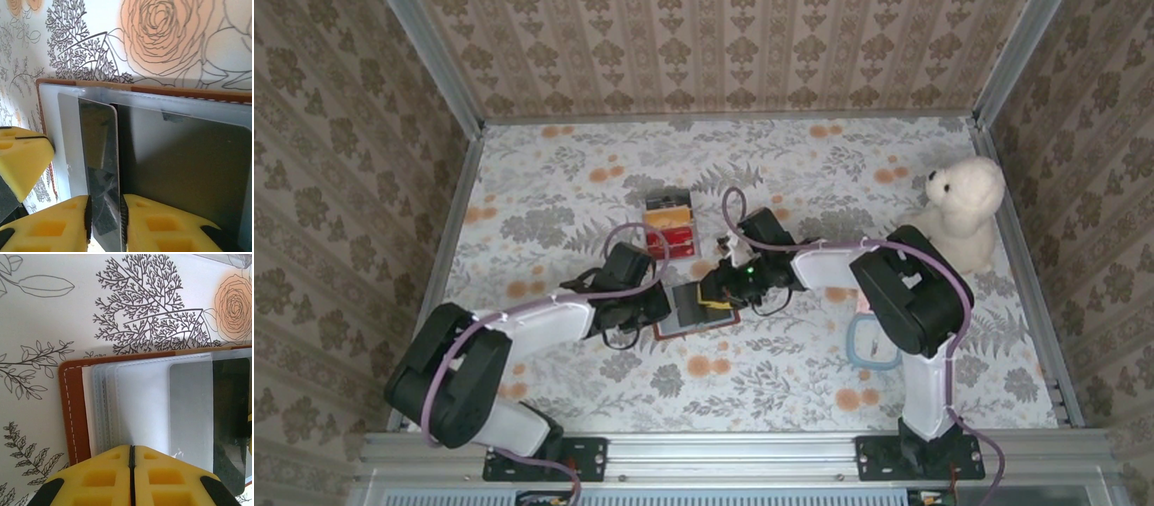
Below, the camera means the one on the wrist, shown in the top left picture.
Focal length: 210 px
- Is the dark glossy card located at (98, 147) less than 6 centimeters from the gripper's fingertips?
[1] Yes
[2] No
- 1
